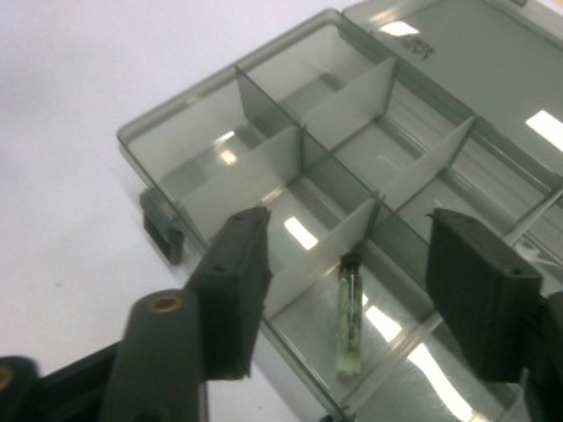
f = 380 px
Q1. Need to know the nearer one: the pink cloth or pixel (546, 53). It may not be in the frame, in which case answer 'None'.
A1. None

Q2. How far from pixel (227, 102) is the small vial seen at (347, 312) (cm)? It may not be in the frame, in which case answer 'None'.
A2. approximately 12.0 cm

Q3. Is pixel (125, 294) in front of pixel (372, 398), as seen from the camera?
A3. no

